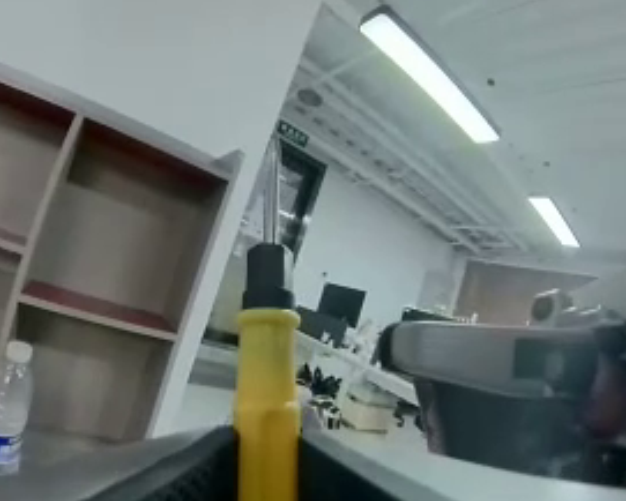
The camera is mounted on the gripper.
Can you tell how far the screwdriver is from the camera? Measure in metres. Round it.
I'd say 0.1 m.
